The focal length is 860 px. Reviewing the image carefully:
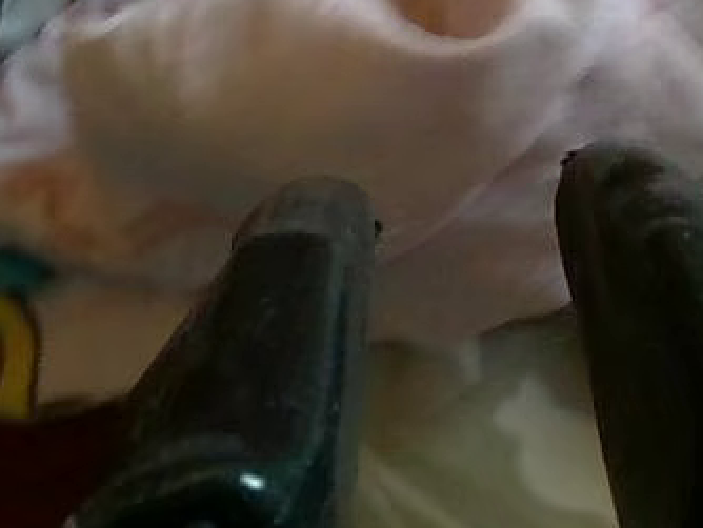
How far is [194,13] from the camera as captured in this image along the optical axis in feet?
0.583

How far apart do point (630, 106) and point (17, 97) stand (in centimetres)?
18.2

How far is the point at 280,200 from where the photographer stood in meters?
0.092

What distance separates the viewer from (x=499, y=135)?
5.86 inches

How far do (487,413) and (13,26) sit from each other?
0.189 meters

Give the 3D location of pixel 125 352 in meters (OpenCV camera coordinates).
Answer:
(-0.070, 0.028, 0.275)

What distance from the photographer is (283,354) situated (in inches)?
2.52

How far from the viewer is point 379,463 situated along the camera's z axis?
0.856ft

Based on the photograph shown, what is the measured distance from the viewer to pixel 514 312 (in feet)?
0.641

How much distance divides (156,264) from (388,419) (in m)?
0.082

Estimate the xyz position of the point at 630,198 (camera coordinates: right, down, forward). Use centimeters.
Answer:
(2.6, -0.6, 7.7)

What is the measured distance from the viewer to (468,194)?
0.536ft

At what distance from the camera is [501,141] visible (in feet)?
0.491

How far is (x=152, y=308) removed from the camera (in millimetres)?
266

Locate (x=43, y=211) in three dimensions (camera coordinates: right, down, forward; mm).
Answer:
(-86, -15, 249)
